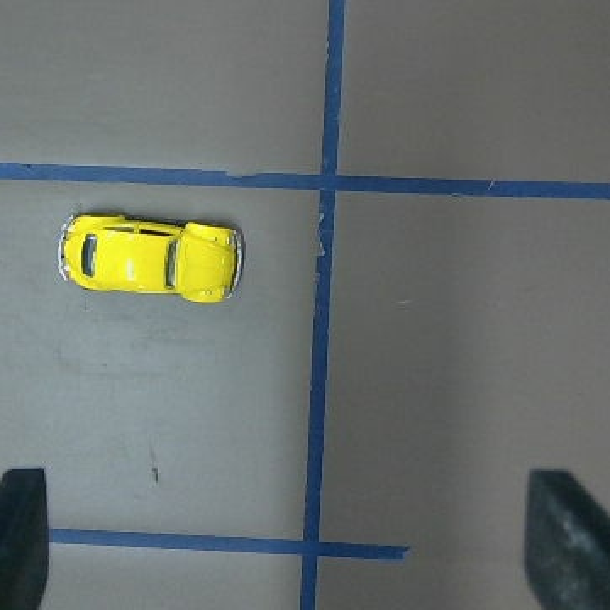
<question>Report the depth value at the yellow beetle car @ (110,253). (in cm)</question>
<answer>The camera is 46.5cm from the yellow beetle car @ (110,253).</answer>
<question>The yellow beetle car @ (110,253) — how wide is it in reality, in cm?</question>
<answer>Around 4.3cm across.</answer>
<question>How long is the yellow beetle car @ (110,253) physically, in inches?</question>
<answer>Roughly 4.4in.</answer>
